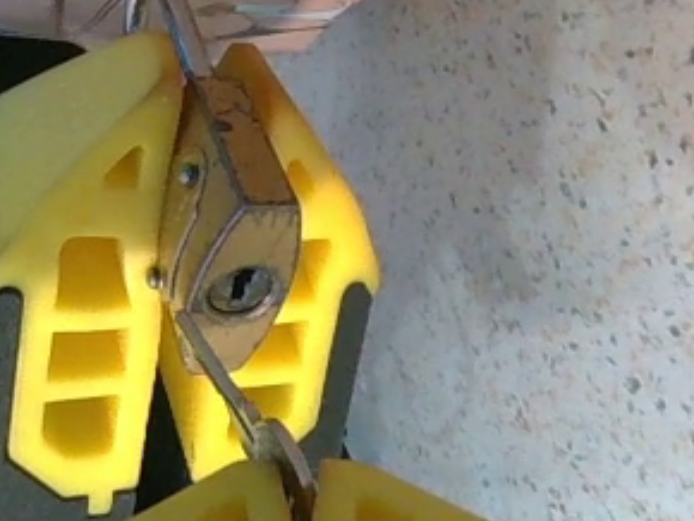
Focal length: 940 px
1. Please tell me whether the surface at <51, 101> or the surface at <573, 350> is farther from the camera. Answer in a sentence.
The surface at <573, 350> is further away.
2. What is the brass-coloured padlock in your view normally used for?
Locking things shut
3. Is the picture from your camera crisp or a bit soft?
The picture is a bit soft and grainy, with fine details blurred.
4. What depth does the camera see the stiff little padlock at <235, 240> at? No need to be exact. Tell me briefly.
Depth: 108 millimeters.
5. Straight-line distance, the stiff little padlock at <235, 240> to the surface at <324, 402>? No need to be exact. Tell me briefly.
Roughly 48 millimeters in a straight line.
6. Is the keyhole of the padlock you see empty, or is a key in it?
Empty, no key in it
